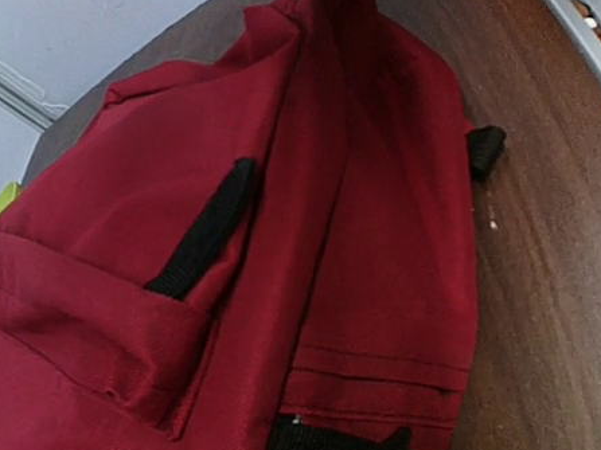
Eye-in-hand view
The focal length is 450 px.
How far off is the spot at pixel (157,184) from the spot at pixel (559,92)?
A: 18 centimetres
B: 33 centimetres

A

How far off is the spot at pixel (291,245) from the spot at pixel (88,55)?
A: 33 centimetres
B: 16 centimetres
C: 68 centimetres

C

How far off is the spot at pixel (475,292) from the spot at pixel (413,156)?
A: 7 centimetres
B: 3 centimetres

A

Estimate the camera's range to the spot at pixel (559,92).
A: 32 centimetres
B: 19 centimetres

B

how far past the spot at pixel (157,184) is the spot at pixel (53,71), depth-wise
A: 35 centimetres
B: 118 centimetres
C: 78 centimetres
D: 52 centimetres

D

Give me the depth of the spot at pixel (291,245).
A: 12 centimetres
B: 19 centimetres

A

